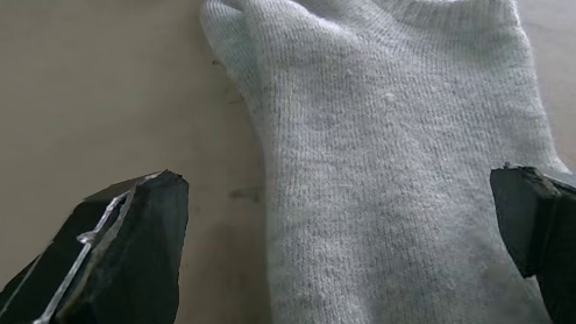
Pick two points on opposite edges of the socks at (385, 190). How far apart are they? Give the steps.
True size: about 7.8 cm
Edges: (266, 217), (557, 152)
Size in the image = sqrt((557 - 266)^2 + (217 - 152)^2) = 298 px
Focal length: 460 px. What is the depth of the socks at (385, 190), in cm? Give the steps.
Depth = focal length * true size / size in the image = 460 * 7.8 / 298 = 12.0 cm
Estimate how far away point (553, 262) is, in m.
0.081
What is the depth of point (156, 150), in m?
0.130
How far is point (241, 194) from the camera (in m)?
0.123
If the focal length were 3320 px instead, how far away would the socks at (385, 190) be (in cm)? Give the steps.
Depth = focal length * true size / size in the image = 3320 * 7.8 / 298 = 86.9 cm
